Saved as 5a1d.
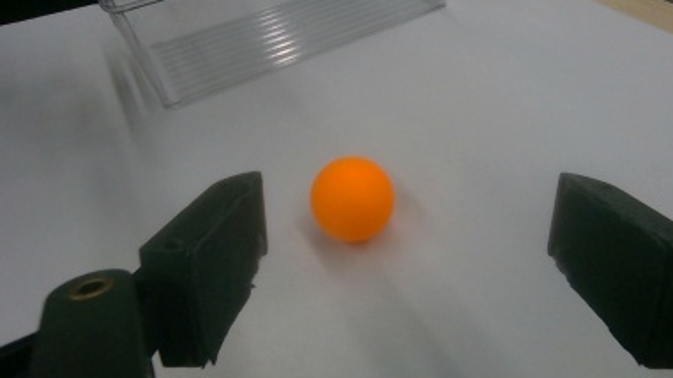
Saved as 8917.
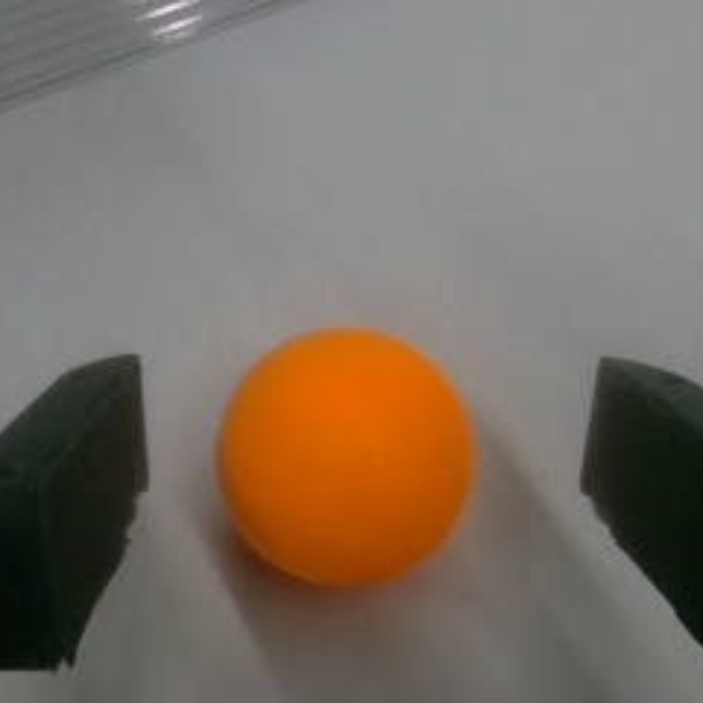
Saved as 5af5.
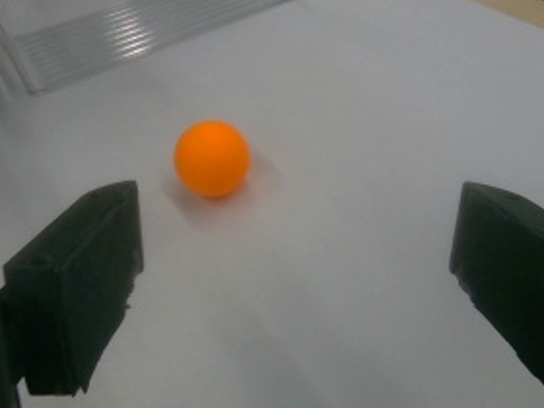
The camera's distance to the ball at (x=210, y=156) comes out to 21.1 cm.
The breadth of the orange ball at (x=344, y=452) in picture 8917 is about 3.9 cm.
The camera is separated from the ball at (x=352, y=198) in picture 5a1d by 17.0 cm.
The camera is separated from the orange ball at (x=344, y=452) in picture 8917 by 8.7 cm.
